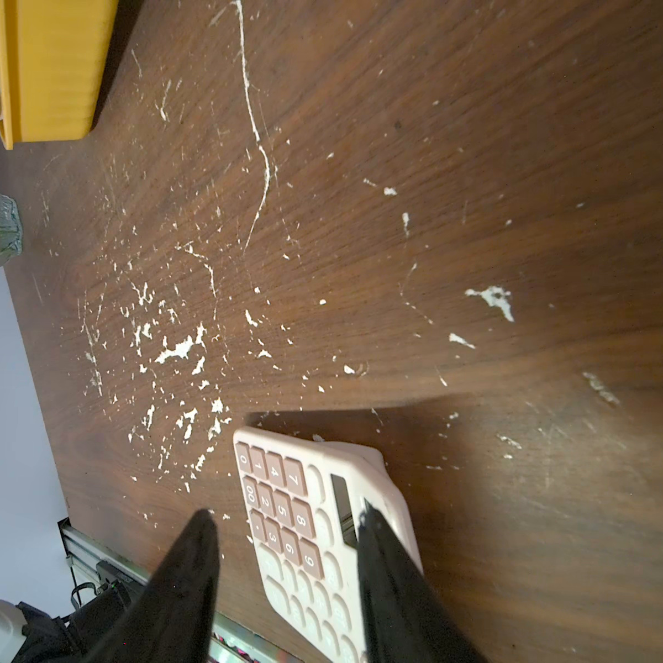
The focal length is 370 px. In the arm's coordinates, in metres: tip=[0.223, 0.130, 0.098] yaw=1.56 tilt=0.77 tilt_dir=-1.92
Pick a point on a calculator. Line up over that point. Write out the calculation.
Calculator: at (308, 484)
Where the gripper would land: (429, 410)
Gap right in the image ≈ -0.049 m
Gap up in the image ≈ -0.047 m
Image right, in the arm's axes = (cos(yaw), sin(yaw)) = (cos(1.56), sin(1.56)) = (0.011, 1.000)
Image up, in the arm's axes = (-sin(yaw), cos(yaw)) = (-1.000, 0.011)
Move = gap right · image right + gap up · image up = -0.049 · (0.011, 1.000) + (-0.047) · (-1.000, 0.011) = (0.046, -0.050) m
Target = tip + move = (0.223, 0.130) + (0.046, -0.050) = (0.269, 0.080) m
Distance to move = √(0.046² + (-0.050)²) = 0.068 m
Lined up already (within 0.02 m)? 0.068 ≥ 0.02, so no
